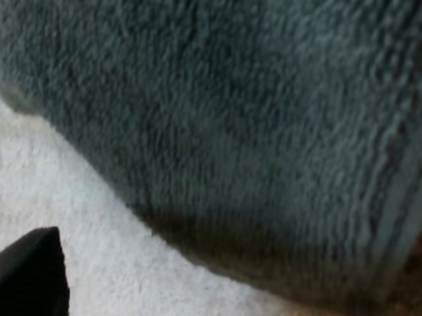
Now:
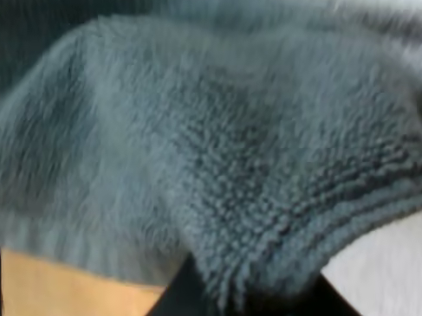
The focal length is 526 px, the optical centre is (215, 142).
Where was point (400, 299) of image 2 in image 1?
out of view
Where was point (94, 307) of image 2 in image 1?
out of view
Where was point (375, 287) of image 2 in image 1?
out of view
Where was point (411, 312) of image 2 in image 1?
out of view
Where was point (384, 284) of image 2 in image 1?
out of view
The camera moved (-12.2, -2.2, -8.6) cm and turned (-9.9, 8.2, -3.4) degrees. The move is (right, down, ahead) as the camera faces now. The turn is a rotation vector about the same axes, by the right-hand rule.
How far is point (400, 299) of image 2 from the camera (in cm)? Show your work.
Same point in image 1: out of view, so can't triangulate
Depth ≈ 22.1 cm
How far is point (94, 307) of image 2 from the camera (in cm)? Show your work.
Same point in image 1: out of view, so can't triangulate
Depth ≈ 37.8 cm
